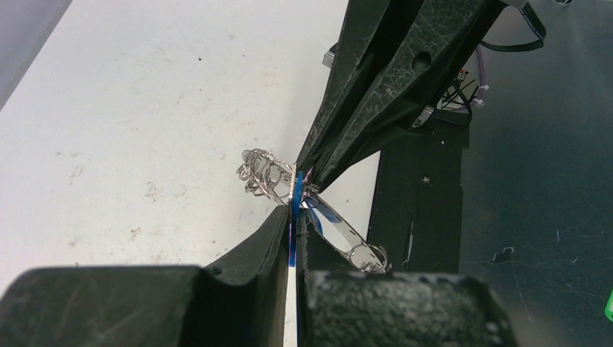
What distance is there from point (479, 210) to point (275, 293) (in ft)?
1.537

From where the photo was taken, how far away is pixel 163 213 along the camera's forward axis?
1.618ft

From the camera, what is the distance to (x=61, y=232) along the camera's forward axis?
0.491 meters

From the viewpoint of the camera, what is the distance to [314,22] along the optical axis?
61.8 centimetres

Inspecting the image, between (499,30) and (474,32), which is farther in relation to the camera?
(499,30)

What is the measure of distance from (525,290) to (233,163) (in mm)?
468

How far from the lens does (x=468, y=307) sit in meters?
0.031

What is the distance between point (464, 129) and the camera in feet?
1.683

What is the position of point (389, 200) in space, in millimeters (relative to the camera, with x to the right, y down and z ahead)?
(130, 35, 479)

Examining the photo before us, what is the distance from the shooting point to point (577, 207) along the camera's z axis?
18.20 inches

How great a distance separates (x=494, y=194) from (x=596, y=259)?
0.154 meters

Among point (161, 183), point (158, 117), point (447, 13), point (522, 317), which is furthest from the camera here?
point (158, 117)

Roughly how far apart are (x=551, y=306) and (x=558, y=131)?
28.0cm

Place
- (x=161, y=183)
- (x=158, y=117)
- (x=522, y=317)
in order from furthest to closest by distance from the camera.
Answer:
(x=158, y=117) > (x=161, y=183) > (x=522, y=317)

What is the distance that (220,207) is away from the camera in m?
0.492

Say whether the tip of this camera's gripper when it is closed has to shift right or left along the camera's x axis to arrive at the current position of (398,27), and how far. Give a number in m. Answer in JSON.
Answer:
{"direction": "right", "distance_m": 0.052}

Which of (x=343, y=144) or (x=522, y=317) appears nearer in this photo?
(x=343, y=144)

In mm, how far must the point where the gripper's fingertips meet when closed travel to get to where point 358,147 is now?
49

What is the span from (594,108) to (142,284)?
2.336ft

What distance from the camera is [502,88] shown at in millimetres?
541

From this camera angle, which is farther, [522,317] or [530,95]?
[530,95]

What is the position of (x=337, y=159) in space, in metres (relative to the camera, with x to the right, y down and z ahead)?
(0.017, -0.009, 0.161)

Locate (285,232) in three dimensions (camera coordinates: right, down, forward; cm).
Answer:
(-0.7, 2.0, 11.5)

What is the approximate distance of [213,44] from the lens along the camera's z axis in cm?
61.1

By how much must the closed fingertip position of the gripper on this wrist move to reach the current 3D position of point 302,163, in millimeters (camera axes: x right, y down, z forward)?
(4, -25, 17)

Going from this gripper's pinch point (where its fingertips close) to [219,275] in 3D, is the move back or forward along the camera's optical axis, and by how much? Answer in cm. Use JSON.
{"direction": "back", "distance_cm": 7.8}

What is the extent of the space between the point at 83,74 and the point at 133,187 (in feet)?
0.917
